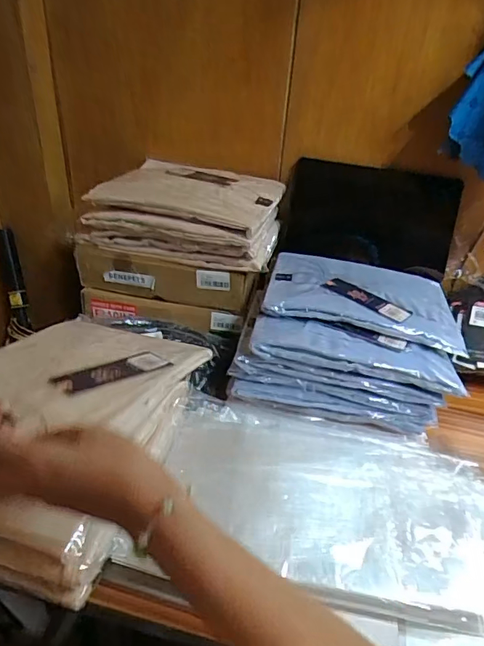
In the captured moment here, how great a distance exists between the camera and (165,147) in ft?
3.219

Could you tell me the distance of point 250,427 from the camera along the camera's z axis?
1.720 ft

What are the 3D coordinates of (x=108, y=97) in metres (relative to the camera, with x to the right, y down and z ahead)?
(-0.242, -0.406, 0.817)

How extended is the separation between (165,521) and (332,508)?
21.6cm

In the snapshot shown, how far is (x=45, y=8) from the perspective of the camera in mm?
717

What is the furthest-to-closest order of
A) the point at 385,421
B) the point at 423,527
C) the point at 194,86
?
the point at 194,86 > the point at 385,421 > the point at 423,527

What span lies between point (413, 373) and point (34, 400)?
0.399 meters

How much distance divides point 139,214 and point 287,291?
234 mm

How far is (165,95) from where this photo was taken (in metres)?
0.829

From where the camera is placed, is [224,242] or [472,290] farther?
[472,290]

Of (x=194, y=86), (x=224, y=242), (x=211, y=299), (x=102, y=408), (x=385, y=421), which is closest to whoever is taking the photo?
(x=102, y=408)

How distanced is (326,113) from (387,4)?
6.62 inches

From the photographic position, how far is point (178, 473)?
44.9 cm

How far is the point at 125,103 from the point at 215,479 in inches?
27.78

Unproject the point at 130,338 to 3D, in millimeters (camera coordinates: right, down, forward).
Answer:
(-136, 19, 553)

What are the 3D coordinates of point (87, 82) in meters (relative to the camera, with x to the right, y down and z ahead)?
(-0.270, -0.419, 0.792)

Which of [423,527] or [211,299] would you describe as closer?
[423,527]

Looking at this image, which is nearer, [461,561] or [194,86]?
[461,561]

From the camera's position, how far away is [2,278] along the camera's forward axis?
0.860 m

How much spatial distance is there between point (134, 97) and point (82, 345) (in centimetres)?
53.0

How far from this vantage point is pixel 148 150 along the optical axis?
97.2 centimetres

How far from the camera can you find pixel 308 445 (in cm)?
49.9

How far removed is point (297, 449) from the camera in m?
0.494
